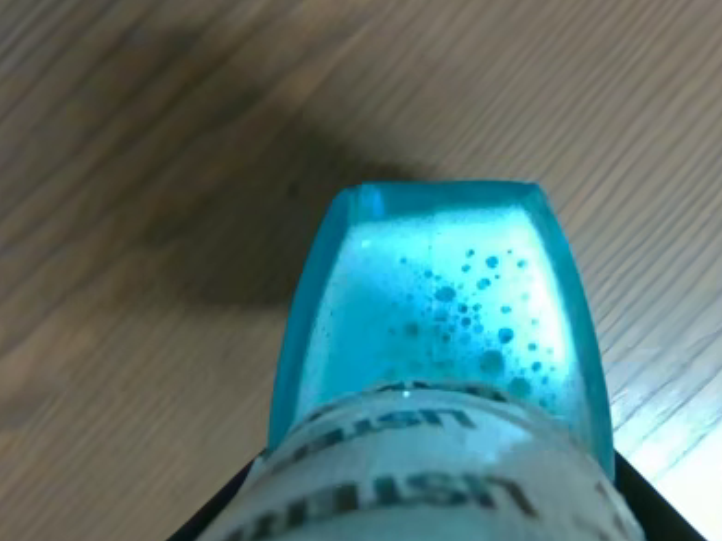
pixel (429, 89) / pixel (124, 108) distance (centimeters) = 10.2
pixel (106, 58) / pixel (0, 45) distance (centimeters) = 3.6
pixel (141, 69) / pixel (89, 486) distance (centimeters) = 14.1
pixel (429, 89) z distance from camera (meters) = 0.196
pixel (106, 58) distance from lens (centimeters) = 20.8
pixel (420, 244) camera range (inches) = 4.4
